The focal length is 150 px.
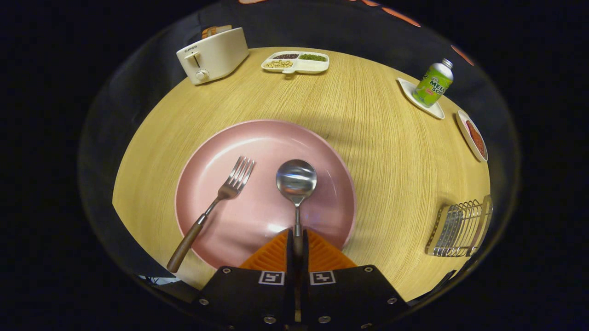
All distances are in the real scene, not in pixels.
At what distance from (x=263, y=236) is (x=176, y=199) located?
0.12m

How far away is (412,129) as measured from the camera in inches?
8.42

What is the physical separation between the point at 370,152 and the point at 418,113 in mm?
207

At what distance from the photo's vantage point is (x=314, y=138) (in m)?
0.17

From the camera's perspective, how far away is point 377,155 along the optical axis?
0.19 m

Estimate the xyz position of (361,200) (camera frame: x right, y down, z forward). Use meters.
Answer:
(0.077, 0.041, 0.171)

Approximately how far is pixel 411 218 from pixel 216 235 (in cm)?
25.8

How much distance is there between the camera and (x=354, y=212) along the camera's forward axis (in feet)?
0.46

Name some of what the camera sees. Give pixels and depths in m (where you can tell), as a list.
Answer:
- fork [228,191]: 0.163 m
- wire cutlery holder [459,227]
- green soda bottle [433,84]
- cream toaster [212,54]
- metal spoon [296,179]: 0.152 m
- small dish [473,135]

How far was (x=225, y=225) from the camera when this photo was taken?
15.3 centimetres

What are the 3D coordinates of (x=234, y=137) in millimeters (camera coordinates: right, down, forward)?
(-83, -50, 179)

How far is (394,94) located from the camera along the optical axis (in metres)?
0.25

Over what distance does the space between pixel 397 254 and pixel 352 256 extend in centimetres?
7.2

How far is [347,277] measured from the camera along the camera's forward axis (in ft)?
0.19

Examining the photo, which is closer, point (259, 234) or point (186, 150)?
point (259, 234)

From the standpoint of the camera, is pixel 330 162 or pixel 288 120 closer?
pixel 330 162

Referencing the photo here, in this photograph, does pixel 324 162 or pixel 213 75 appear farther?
pixel 213 75

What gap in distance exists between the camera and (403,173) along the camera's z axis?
18.3 cm
